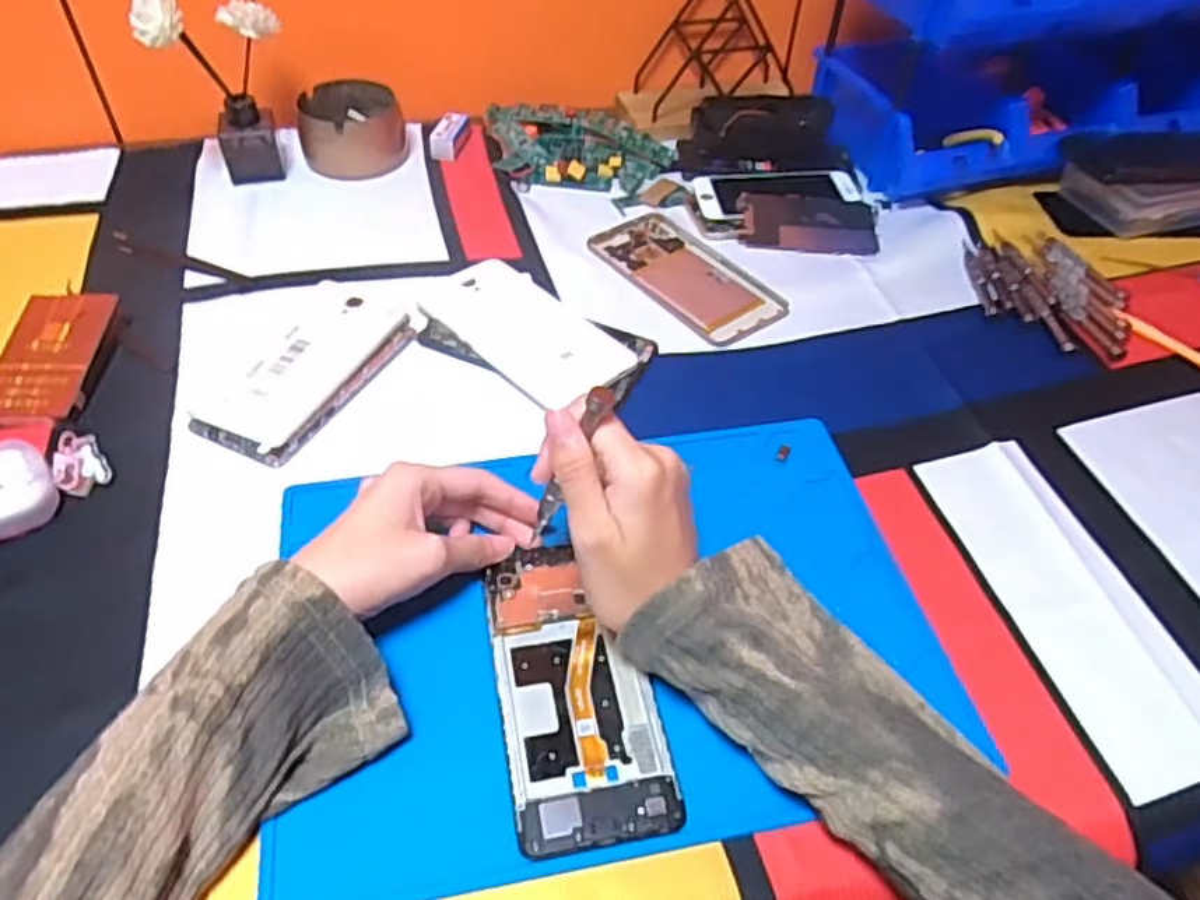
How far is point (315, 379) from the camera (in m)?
0.533
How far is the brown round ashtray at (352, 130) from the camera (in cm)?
71.6
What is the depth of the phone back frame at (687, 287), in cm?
62.8
